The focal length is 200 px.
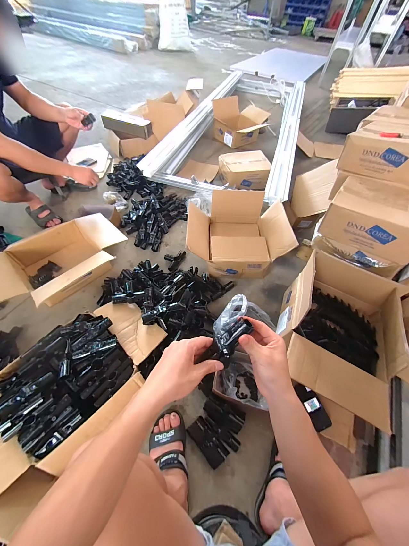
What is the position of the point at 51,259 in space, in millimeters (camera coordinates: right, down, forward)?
(-746, -67, 997)

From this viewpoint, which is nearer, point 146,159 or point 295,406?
point 295,406

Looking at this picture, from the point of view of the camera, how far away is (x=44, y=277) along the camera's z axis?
936 mm

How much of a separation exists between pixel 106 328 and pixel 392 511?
746 mm

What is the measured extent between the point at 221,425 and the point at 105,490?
51.7 cm

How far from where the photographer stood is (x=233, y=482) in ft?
1.99

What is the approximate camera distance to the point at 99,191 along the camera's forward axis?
4.639 feet

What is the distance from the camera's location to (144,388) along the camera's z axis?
300mm

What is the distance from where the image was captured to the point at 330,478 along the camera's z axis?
1.023 feet

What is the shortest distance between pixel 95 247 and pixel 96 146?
1245 mm

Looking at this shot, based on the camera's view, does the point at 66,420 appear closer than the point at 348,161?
Yes

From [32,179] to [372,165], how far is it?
1.80 meters

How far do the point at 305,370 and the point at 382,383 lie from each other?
0.790 ft

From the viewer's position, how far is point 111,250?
1.08m

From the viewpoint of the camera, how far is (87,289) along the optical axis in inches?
38.05

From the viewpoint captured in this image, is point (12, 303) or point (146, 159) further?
point (146, 159)

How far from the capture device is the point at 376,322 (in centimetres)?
76.6

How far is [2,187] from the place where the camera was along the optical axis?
92.2 centimetres

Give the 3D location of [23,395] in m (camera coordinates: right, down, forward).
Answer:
(-0.481, 0.325, 0.543)

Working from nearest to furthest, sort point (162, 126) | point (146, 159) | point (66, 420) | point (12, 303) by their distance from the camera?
point (66, 420) → point (12, 303) → point (146, 159) → point (162, 126)

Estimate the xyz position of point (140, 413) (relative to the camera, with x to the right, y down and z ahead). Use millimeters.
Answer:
(-85, 186, 270)

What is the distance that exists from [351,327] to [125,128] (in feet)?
6.26

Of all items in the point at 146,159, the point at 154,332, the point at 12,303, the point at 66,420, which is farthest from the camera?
the point at 146,159
